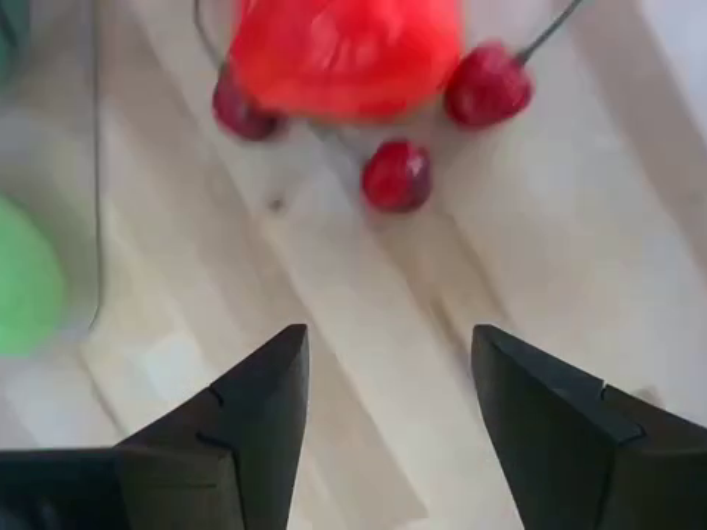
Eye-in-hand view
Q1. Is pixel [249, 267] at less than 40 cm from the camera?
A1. Yep.

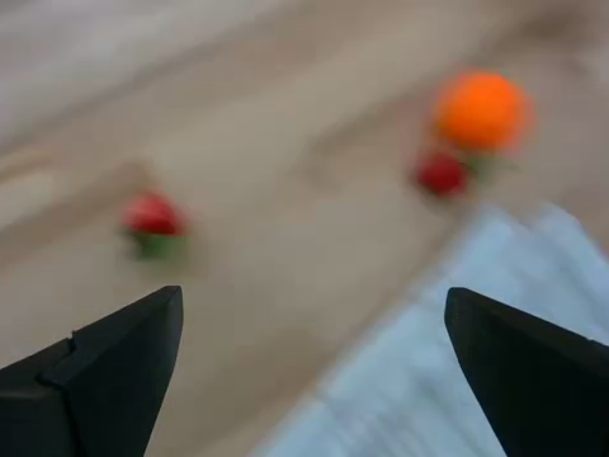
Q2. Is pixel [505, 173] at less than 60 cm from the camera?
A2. Yep.

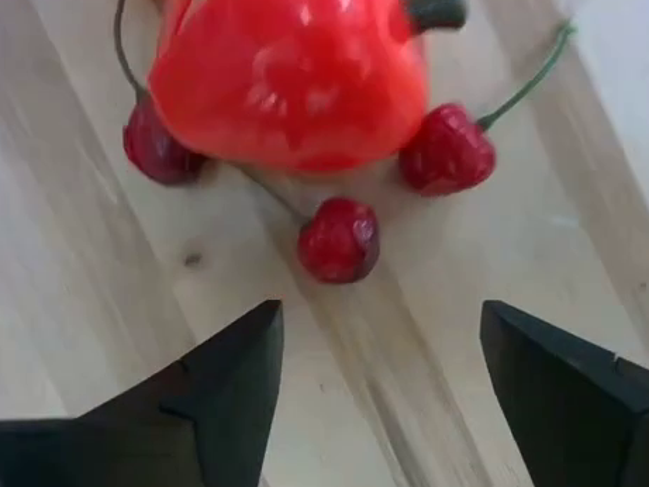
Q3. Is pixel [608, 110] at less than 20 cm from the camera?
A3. Yep.

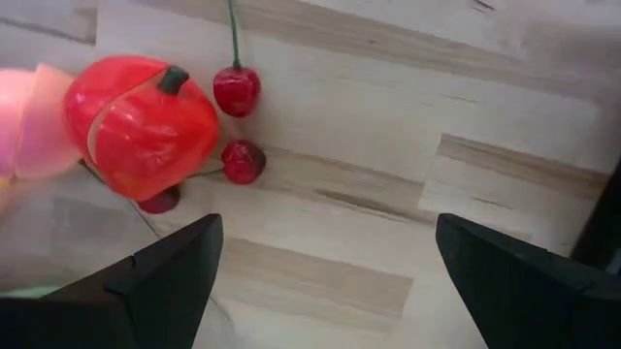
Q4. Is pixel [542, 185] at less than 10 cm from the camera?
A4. Nope.

